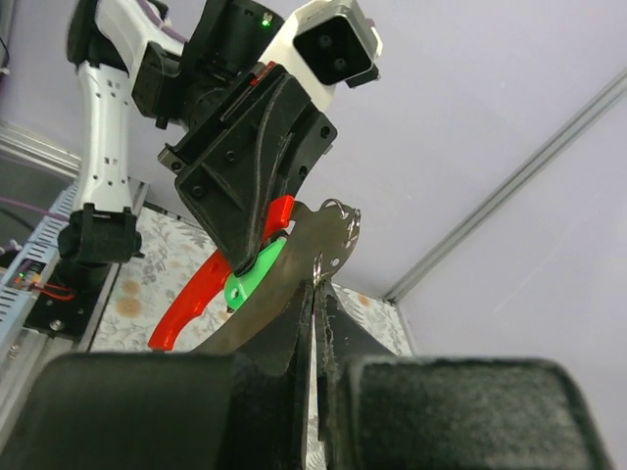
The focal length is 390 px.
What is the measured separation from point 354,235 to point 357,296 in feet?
2.837

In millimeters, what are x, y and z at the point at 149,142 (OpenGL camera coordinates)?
(-336, 194, -764)

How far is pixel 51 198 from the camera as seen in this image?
673 millimetres

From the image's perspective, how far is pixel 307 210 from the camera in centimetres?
18.7

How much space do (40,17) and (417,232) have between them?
87.8cm

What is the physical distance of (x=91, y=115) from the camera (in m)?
0.484

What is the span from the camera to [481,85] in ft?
2.536

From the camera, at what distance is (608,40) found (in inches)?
29.44

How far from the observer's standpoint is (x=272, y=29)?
0.282 m

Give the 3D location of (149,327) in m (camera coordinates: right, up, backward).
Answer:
(-0.259, -0.136, -0.589)

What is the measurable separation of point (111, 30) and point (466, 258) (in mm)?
871

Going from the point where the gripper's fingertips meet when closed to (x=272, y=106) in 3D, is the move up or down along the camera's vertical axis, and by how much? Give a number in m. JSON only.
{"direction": "up", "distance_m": 0.095}

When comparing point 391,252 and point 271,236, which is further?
point 391,252

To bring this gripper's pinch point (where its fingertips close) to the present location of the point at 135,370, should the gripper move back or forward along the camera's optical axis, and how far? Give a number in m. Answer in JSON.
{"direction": "back", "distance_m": 0.116}

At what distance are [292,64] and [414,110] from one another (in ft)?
1.997

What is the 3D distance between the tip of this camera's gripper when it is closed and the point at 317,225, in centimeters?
3.5

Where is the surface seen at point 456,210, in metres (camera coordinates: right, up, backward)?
(0.354, 0.075, -0.973)

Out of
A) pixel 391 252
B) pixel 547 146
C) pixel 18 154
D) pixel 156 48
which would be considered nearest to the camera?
pixel 156 48

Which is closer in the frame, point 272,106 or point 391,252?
point 272,106

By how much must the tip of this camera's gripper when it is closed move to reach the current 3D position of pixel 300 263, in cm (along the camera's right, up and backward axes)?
(-0.7, 0.8, -2.0)

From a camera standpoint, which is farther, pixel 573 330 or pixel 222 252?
pixel 573 330

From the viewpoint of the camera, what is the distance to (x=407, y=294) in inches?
43.88

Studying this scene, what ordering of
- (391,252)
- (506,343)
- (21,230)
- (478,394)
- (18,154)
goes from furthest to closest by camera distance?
(391,252), (506,343), (18,154), (21,230), (478,394)

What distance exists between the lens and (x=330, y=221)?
168 mm

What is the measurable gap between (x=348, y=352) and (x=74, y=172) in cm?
81.4

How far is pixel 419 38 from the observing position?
0.702 meters

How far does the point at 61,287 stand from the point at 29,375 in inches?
5.03
